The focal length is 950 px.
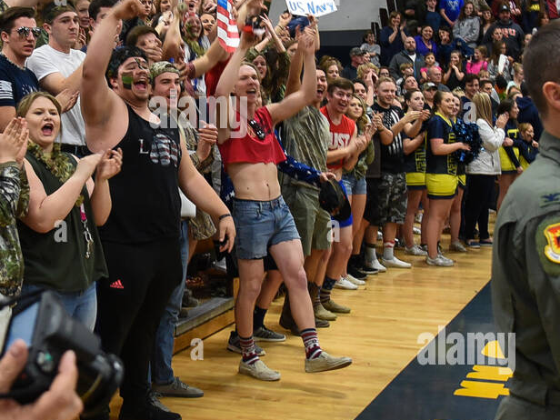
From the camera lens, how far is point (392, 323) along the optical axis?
7.08 metres

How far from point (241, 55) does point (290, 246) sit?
1.20 metres

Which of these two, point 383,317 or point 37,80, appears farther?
point 383,317

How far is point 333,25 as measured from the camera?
67.0ft

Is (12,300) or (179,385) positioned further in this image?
(179,385)

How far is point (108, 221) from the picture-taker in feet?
14.8

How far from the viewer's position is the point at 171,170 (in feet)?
15.3

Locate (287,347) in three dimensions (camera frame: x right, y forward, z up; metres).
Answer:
(0.05, 6.45, -0.92)

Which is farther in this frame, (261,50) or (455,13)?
(455,13)

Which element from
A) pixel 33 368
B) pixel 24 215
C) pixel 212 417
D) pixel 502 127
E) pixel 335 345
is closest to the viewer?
pixel 33 368

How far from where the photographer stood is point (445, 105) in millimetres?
9610

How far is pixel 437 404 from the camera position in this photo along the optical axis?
521 cm

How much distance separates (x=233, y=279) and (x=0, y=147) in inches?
147

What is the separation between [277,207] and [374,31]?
40.2 ft

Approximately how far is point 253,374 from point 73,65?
2.09 m

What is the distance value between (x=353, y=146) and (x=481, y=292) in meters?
1.75

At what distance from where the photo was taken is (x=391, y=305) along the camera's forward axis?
7658 millimetres

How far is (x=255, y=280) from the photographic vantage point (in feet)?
19.1

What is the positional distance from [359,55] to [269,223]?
593cm

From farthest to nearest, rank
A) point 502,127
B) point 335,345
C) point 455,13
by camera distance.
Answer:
point 455,13, point 502,127, point 335,345

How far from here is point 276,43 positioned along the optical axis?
7.02 m

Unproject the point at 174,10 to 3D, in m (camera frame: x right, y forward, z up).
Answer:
(-0.75, 6.64, 1.41)

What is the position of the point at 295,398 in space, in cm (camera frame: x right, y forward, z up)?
(8, 531, -103)
